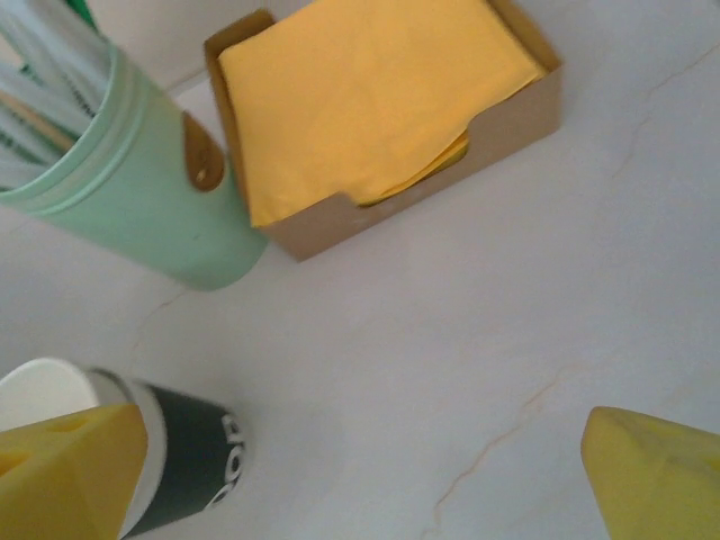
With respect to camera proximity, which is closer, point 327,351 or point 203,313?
point 327,351

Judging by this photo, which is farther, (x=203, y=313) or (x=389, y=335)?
(x=203, y=313)

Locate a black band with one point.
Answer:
[180, 456]

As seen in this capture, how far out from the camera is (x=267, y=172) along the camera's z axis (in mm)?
308

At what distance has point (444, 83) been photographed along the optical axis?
0.29 metres

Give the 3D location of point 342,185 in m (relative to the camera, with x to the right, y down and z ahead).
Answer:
(-0.010, -0.054, 0.282)

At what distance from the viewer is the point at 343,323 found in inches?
11.80

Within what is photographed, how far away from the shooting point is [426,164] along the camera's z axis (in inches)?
10.84

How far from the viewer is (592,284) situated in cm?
25.4

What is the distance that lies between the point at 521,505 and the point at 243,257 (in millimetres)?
239

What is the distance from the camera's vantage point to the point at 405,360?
276 mm

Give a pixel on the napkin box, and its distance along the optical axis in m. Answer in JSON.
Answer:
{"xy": [371, 101], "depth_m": 0.309}

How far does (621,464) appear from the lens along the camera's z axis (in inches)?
3.23

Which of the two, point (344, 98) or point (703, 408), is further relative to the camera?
point (344, 98)

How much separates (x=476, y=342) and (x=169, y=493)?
0.599ft

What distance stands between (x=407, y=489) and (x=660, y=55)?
1.044 ft

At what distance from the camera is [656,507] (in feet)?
0.24

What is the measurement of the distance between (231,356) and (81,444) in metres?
0.25

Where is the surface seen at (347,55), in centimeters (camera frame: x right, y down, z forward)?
(-0.8, -16.2, 33.2)
